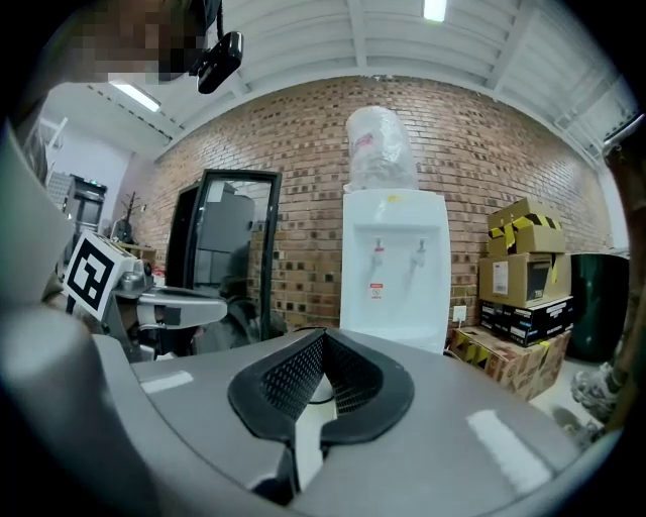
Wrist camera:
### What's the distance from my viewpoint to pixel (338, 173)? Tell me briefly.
That's 0.87 m.

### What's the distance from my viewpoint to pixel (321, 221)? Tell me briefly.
That's 0.86 m.

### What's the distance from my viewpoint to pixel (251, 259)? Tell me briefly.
That's 0.61 m.

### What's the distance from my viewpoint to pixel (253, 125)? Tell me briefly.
That's 1.11 m.

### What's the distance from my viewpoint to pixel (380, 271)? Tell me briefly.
That's 0.40 m.

